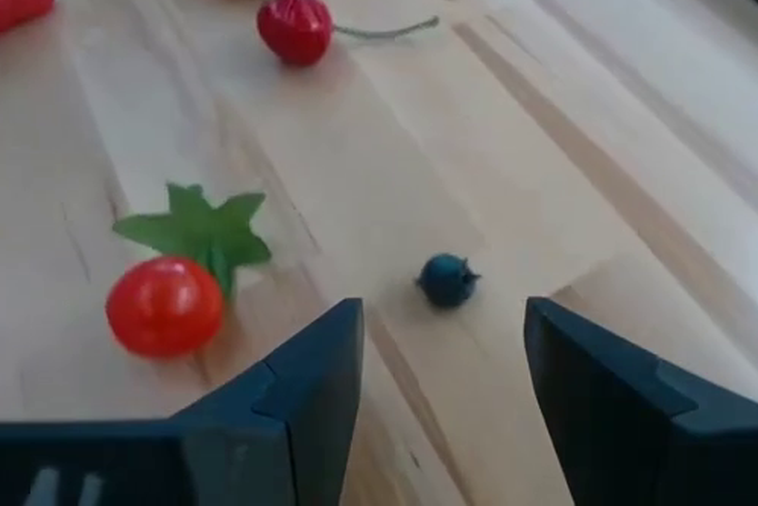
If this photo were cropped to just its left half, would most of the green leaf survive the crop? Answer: yes
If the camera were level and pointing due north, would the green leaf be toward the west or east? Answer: west
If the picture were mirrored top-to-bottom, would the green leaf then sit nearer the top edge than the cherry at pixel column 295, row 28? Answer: yes
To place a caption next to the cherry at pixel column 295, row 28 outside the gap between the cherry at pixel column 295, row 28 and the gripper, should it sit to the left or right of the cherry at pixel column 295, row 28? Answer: left
